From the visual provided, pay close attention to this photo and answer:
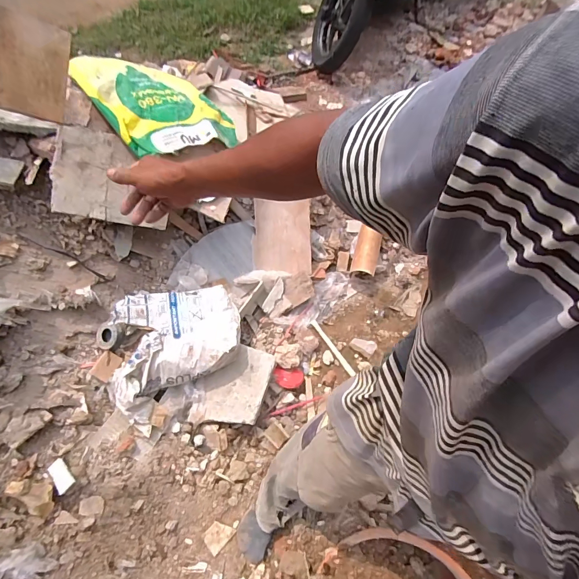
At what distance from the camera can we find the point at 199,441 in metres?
1.119

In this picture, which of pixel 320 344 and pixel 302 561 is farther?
pixel 320 344

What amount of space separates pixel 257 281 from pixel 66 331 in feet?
1.972

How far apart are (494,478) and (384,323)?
1.089m

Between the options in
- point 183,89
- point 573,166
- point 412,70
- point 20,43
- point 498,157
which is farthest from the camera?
point 412,70

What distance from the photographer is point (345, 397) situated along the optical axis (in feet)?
1.716

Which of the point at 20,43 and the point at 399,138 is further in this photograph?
the point at 20,43

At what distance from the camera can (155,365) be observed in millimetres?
1046

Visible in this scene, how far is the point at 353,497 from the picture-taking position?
657 mm

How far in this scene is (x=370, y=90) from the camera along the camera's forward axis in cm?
178.1

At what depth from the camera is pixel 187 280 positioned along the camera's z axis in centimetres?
123.0

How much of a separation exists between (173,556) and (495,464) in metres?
1.065

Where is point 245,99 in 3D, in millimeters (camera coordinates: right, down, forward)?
(-174, -755, 1465)

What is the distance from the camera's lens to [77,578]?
90.3 centimetres

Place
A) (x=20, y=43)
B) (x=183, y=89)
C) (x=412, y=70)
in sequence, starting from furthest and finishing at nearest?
(x=412, y=70) → (x=183, y=89) → (x=20, y=43)

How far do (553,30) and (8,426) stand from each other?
3.816 ft

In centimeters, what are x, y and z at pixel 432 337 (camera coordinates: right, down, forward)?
(10.9, 3.7, 28.1)

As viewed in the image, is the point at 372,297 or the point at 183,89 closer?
the point at 183,89

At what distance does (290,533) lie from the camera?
1.066m

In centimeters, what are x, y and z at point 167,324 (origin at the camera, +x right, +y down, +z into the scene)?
(-35.4, 10.1, 106.5)

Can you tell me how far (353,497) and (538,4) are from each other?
8.695 ft

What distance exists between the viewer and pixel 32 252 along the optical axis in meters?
1.013

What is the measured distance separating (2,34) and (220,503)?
1212mm
